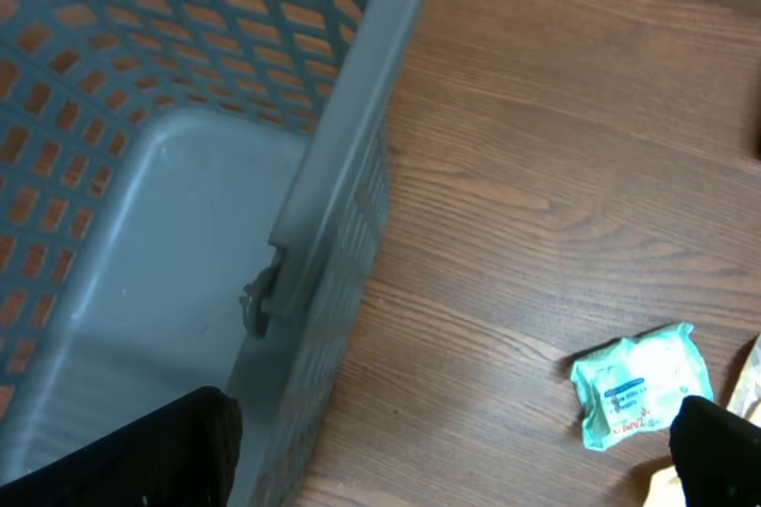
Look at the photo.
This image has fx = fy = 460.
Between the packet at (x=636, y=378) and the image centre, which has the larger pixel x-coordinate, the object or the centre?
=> The object.
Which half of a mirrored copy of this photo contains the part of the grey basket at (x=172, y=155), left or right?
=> Right.
